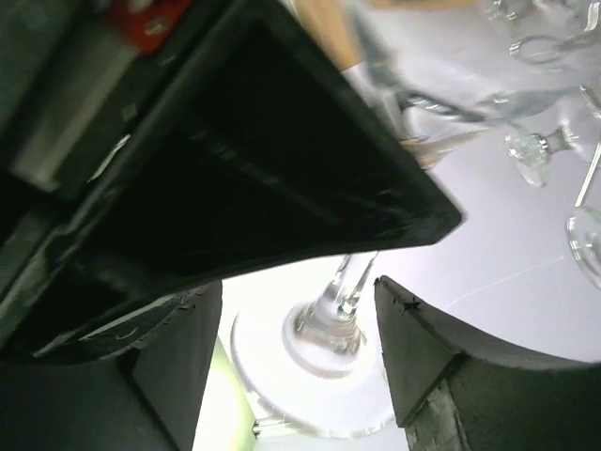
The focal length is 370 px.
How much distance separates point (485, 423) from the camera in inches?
2.51

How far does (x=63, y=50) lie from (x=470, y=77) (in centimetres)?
7.0

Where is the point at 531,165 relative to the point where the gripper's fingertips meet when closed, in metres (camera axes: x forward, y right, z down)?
(0.133, 0.181, -0.068)

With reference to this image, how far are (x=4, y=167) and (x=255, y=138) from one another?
0.040 meters

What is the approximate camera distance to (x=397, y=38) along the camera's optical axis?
0.068 meters

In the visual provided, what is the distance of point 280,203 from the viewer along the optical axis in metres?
0.084

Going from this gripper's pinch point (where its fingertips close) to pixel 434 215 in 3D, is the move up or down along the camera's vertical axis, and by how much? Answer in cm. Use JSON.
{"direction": "up", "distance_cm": 2.3}

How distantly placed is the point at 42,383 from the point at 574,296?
796mm

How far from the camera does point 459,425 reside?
0.071m

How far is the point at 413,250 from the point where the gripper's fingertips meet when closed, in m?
0.575

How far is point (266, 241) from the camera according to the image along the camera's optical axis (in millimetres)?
90

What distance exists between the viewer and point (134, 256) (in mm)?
79

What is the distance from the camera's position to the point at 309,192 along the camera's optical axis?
84 mm

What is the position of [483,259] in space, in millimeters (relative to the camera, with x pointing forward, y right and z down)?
(659, 328, 56)

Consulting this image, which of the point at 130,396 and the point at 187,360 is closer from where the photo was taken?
the point at 130,396

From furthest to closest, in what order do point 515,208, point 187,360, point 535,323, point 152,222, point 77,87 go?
point 535,323 → point 515,208 → point 187,360 → point 152,222 → point 77,87

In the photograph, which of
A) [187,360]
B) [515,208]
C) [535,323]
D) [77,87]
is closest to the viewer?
[77,87]

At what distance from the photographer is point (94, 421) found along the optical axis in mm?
60

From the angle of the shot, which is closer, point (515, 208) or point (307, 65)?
point (307, 65)

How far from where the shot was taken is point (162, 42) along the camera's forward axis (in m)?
0.052

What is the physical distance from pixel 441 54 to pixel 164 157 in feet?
0.184

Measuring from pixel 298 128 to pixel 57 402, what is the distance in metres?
0.060

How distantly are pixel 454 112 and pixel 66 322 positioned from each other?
95 mm

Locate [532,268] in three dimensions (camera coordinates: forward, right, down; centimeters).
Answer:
(64.4, 41.0, 7.0)

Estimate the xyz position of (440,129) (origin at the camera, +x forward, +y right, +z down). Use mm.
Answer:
(84, 32, -23)

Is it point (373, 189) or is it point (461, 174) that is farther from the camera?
point (461, 174)

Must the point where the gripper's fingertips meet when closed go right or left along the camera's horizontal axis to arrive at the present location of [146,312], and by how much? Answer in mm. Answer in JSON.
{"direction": "left", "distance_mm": 36}
